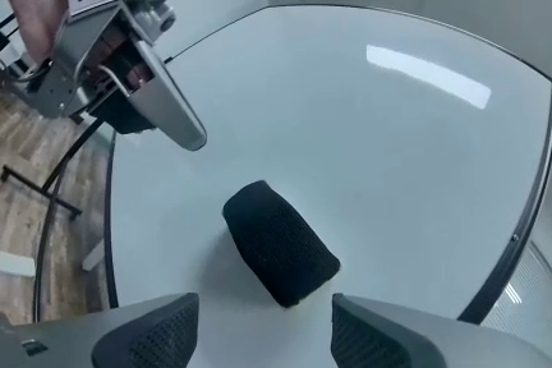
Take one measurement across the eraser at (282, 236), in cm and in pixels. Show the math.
Real span ≈ 5.4 cm
Opposite edges: (248, 266), (303, 219)
Apparent span = √((303 - 248)² + (266 - 219)²) = 72 px
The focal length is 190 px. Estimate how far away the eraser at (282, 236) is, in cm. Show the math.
Distance = focal length × real span / apparent span = 190 × 5.4 / 72 = 14.2 cm
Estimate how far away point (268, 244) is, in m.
0.138
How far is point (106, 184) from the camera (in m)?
0.352
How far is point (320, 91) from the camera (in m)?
0.257
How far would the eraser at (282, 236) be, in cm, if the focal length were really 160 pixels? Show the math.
Distance = focal length × real span / apparent span = 160 × 5.4 / 72 = 12.0 cm
